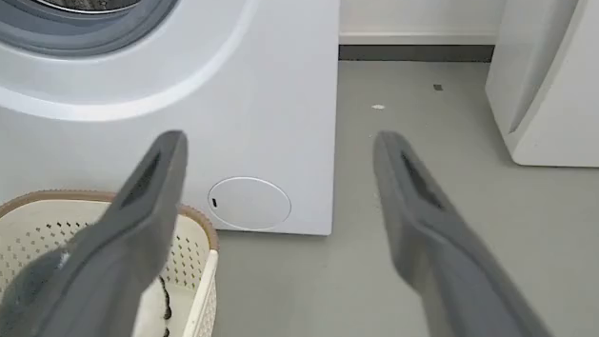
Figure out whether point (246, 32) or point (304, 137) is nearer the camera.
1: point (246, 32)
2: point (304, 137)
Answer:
1
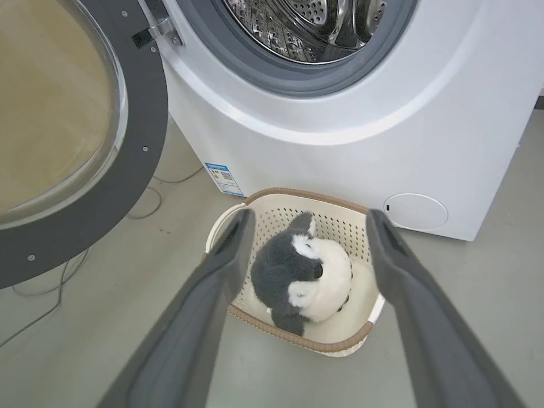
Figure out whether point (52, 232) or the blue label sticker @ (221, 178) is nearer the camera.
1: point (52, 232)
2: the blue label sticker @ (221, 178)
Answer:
1
